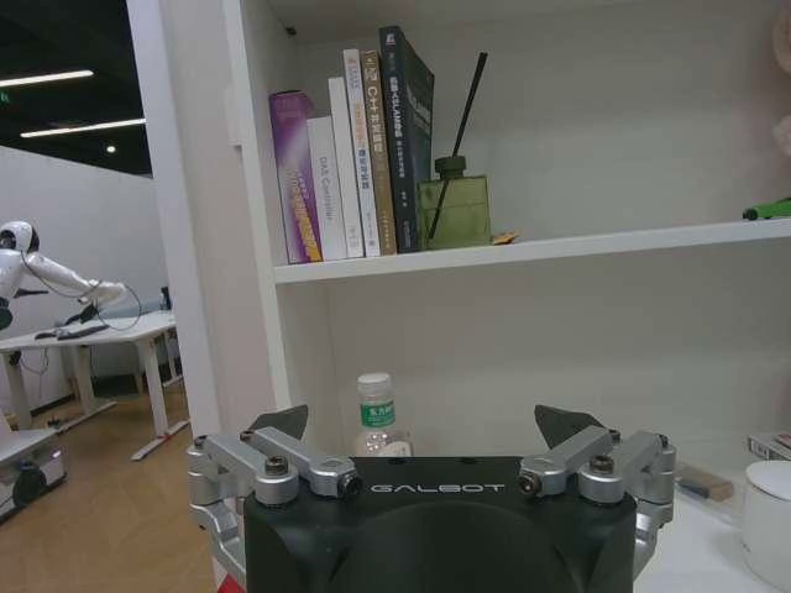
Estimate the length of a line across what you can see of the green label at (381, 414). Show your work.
True size ≈ 3.8 cm
Edge pixels: (361, 416), (393, 413)
Size in the image = √((393 - 361)² + (416 - 413)²) = 32 px
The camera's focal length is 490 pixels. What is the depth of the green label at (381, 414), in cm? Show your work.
Depth = focal length × true size / size in the image = 490 × 3.8 / 32 = 58.2 cm
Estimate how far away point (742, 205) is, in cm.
71.8
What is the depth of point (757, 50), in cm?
68.9
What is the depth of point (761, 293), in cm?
73.3
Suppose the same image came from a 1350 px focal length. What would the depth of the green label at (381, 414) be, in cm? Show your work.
Depth = focal length × true size / size in the image = 1350 × 3.8 / 32 = 160.3 cm
